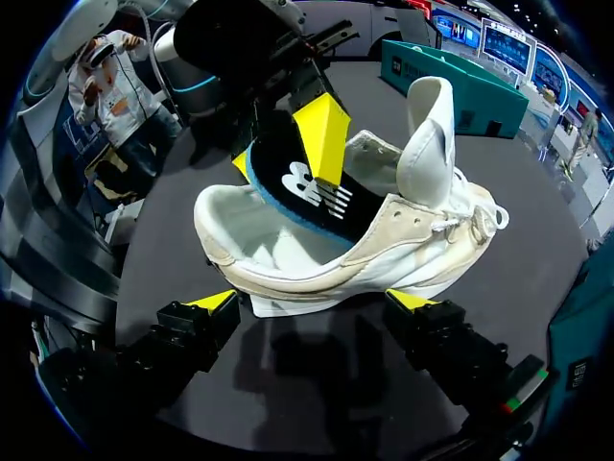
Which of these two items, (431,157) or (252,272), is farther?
(252,272)

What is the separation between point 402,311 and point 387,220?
47mm

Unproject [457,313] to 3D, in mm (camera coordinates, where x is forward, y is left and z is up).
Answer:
(61, -61, -38)

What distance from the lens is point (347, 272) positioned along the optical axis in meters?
0.11

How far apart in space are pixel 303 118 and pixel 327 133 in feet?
0.06

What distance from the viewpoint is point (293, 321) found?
173mm

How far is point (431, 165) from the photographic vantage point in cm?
8.1

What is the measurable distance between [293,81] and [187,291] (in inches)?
9.20

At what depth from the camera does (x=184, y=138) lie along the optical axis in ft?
1.34

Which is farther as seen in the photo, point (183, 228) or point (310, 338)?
point (183, 228)

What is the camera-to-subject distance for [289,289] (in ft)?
0.38

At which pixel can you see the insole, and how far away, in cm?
(307,195), 11.0 cm

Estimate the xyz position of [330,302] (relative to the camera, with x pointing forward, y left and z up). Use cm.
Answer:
(16.6, -1.8, -7.0)

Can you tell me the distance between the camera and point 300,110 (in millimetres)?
98

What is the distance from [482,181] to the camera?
9.49 inches

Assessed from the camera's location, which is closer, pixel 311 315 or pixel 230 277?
pixel 230 277

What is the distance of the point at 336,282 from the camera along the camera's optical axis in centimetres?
11.4

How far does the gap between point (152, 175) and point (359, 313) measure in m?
1.24
